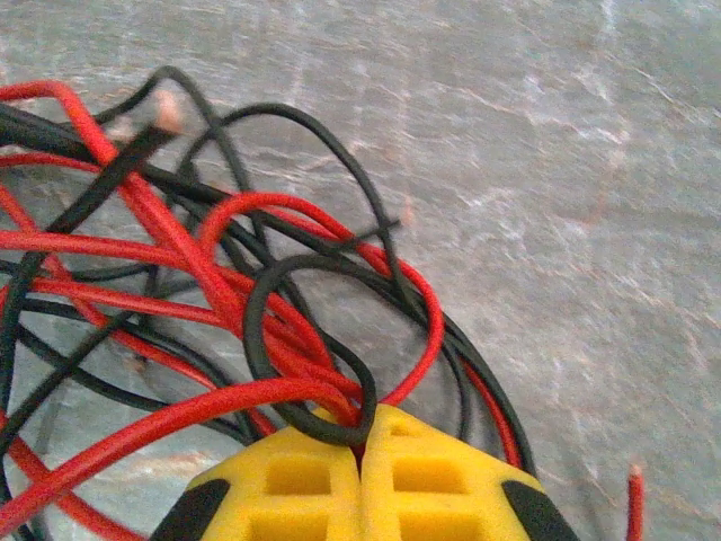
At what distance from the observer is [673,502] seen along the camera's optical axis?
0.123 metres

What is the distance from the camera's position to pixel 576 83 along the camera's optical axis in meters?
0.148

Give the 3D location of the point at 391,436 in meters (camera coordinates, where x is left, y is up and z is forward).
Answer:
(-0.005, -0.030, 0.078)

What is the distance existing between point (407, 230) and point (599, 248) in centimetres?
6.1

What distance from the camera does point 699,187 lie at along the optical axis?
142mm

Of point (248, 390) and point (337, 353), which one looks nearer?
point (248, 390)

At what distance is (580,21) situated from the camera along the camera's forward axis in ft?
0.502

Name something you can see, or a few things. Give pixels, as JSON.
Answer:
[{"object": "black ring", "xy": [255, 327]}]

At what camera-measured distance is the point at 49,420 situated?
0.389 ft

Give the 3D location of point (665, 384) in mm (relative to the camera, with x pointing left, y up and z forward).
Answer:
(-89, -35, 129)

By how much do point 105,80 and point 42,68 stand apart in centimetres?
2.0

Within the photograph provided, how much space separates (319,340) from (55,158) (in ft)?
0.330

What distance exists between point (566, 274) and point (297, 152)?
0.298 feet

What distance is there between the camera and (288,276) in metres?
0.126

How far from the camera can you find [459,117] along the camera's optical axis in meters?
0.143

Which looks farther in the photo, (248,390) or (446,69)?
(446,69)

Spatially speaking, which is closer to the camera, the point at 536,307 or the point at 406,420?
the point at 406,420

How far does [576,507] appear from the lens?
121 mm
